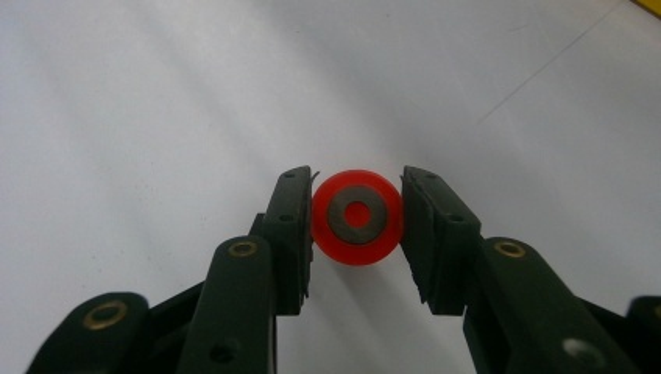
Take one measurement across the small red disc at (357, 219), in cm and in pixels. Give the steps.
Actual size ≈ 2.7 cm
Opposite edges: (357, 170), (357, 264)
Apparent size = 264 - 170 = 94 px
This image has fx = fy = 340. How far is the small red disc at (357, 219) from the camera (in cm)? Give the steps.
Depth = focal length × actual size / apparent size = 340 × 2.7 / 94 = 9.8 cm
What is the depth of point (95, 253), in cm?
13.3
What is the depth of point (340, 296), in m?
0.126
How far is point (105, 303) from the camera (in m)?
0.058
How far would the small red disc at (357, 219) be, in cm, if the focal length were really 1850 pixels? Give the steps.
Depth = focal length × actual size / apparent size = 1850 × 2.7 / 94 = 53.1 cm
